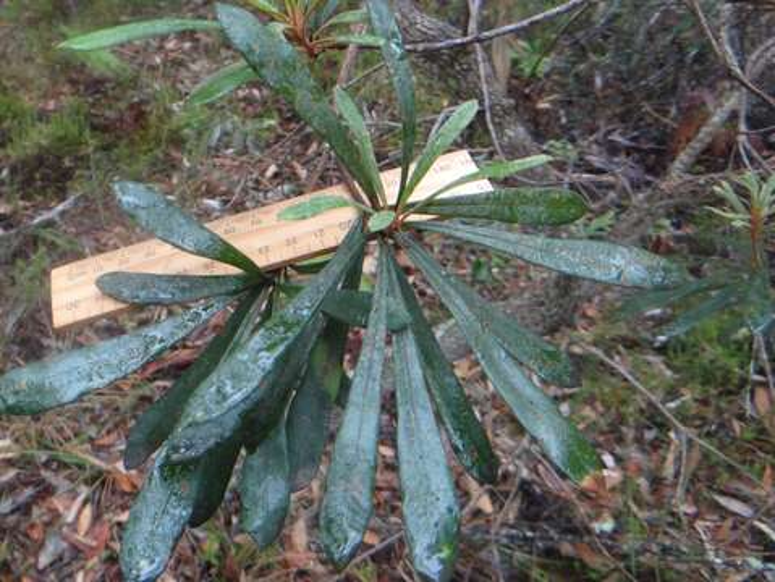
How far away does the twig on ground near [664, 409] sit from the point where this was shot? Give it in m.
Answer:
About 0.558 m.
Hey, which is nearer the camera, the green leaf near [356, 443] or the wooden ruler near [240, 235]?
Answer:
The green leaf.
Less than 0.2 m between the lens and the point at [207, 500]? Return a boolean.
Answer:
False
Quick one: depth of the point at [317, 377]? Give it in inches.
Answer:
About 15.5 in.
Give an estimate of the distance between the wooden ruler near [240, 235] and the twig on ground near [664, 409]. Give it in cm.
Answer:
About 25.6 cm.
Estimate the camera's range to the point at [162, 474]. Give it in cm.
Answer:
About 36.5 cm.
